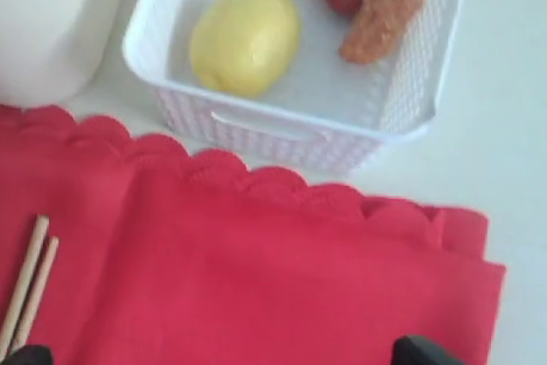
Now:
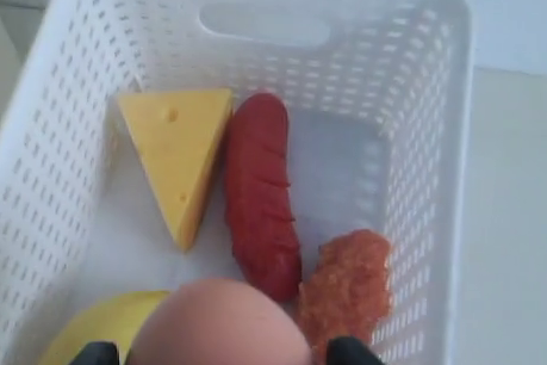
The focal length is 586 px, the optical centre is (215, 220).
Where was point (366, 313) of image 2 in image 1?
[410, 3]
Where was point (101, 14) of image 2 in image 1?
out of view
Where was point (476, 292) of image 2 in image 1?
[475, 21]
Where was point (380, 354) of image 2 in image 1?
[413, 35]
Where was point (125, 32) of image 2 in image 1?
out of view
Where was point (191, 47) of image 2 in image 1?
out of view
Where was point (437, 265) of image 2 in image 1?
out of view
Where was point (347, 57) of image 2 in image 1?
out of view
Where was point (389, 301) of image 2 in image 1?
[423, 1]
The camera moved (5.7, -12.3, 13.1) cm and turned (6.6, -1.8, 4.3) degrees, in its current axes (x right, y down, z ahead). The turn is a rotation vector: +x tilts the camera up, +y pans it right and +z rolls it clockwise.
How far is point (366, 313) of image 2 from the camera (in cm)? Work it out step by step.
Same point in image 1: (410, 3)
Lens distortion: small
Corrected for the turn = (410, 3) rotated by (-6.6, 1.8, -4.3) degrees = (409, 61)
Disparity in y = 61 - 313 = -252 px
Pixels from centre = 61 - 220 = -159 px
Depth = (focal length · move down - pixels from centre · move ahead) / disparity = (586 · (-12.3) - (-159) · 13.1) / (-252) = (-7207.8 - (-2082.9)) / (-252) = -5124.9 / (-252) = 20.3 cm
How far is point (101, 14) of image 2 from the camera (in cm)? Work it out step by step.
Same point in image 1: out of view, so can't triangulate
Depth by eye ≈ 23.7 cm
